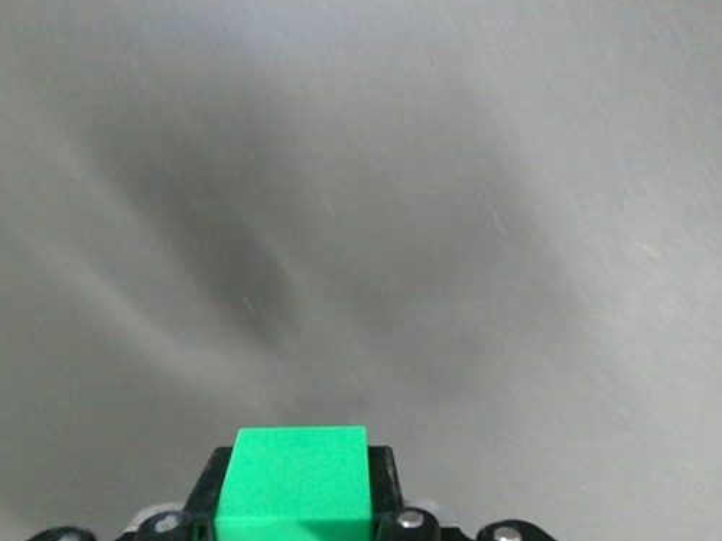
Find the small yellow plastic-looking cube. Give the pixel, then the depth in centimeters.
I don't see the small yellow plastic-looking cube anywhere in the frame.
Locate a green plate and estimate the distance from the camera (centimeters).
I can't tell, because I don't see any green plate.
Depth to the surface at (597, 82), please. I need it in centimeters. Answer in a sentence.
Its depth is about 16.3 cm.
